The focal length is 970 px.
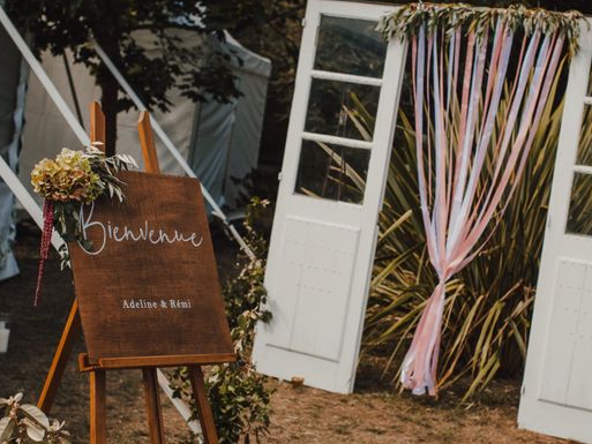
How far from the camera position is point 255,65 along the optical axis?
13.0 m

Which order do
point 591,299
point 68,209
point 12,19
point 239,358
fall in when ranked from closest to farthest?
point 68,209, point 239,358, point 591,299, point 12,19

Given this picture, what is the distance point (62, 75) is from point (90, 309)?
25.9 feet

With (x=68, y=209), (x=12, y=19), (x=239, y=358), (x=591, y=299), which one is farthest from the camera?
(x=12, y=19)

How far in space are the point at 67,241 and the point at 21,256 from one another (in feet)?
18.5

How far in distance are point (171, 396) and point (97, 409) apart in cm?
86

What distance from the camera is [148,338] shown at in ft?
10.5

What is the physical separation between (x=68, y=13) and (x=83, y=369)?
4547 millimetres

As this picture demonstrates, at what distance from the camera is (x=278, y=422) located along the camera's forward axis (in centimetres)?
486

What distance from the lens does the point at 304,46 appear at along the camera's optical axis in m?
5.59

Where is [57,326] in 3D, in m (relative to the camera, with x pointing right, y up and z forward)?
(-1.53, -0.67, 6.30)

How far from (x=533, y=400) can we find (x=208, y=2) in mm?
4068

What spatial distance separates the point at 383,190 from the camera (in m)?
5.42

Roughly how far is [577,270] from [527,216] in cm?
98

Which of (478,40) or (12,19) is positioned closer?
(478,40)

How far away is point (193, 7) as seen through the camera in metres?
7.78

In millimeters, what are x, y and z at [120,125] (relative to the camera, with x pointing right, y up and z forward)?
(-1931, 1068, 10767)

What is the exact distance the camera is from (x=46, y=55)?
10446 mm

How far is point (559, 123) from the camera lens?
19.8 feet

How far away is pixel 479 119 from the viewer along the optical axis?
620 cm

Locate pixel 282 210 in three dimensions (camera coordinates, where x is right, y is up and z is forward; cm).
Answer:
(-8, 7, 561)

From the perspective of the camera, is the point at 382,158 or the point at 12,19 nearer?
the point at 382,158

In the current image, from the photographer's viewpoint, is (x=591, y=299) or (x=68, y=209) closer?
(x=68, y=209)
